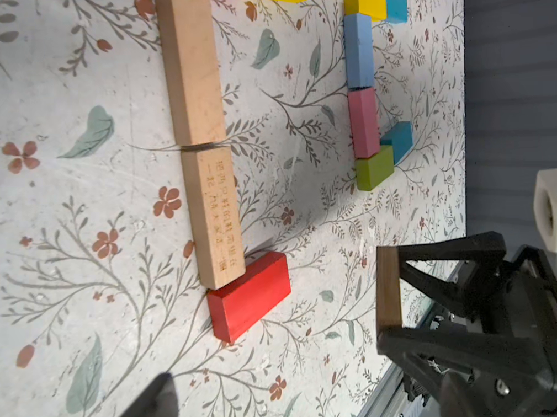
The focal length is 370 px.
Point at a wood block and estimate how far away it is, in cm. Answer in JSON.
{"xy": [206, 165], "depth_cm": 20.1}
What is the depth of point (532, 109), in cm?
69.2
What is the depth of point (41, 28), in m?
0.15
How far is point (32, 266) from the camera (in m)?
0.15
